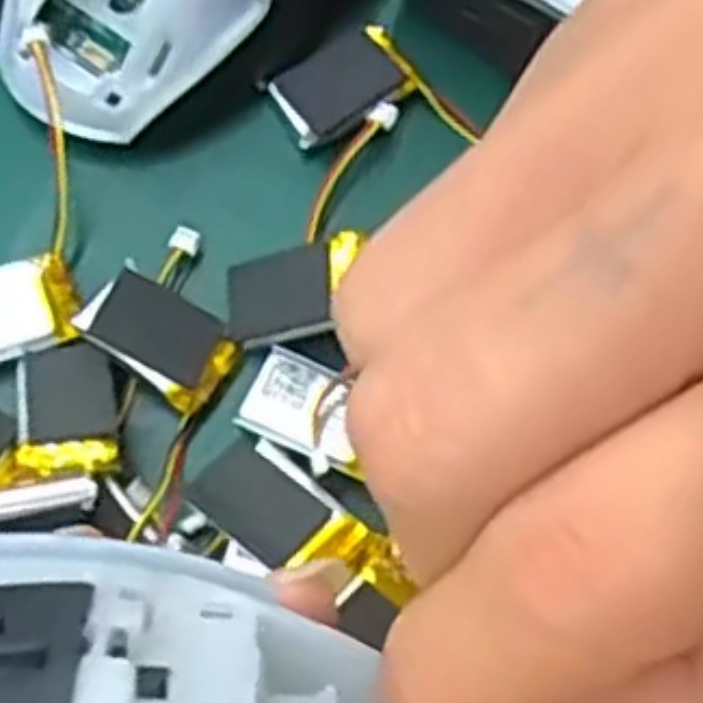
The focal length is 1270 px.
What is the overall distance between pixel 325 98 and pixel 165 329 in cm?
6.6

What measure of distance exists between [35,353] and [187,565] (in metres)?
0.123

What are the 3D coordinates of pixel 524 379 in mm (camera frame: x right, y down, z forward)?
(16, 3, 115)

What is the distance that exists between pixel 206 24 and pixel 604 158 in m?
0.171

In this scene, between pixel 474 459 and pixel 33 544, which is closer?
pixel 474 459

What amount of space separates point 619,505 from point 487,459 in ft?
0.042

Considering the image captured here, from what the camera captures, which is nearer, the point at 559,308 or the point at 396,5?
the point at 559,308

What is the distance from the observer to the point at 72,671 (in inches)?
5.03

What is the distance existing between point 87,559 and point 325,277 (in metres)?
0.119

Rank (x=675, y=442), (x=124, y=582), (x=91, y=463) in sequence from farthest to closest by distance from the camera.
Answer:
(x=91, y=463)
(x=124, y=582)
(x=675, y=442)

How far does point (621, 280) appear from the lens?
112 millimetres

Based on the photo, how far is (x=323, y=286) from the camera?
0.857ft

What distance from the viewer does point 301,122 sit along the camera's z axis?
0.287 metres

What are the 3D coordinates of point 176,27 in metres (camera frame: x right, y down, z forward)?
(-0.038, -0.070, 0.277)

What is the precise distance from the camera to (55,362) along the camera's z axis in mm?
265

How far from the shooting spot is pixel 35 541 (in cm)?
15.4

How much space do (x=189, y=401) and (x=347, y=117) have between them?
0.074 m

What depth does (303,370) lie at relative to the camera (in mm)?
265

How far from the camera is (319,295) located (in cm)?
26.1

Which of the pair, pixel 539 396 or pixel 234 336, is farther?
pixel 234 336

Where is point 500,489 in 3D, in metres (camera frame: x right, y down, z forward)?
(0.014, 0.013, 0.118)

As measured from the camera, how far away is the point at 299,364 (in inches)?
10.47

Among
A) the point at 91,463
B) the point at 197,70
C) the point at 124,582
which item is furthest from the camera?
the point at 197,70
